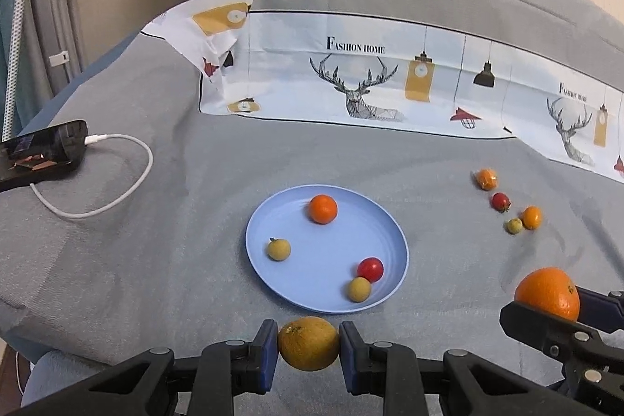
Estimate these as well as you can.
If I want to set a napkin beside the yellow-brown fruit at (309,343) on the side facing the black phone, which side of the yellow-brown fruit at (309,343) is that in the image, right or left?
Left
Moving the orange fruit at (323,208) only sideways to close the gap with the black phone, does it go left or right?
Left
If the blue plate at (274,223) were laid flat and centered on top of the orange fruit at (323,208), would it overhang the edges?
Yes
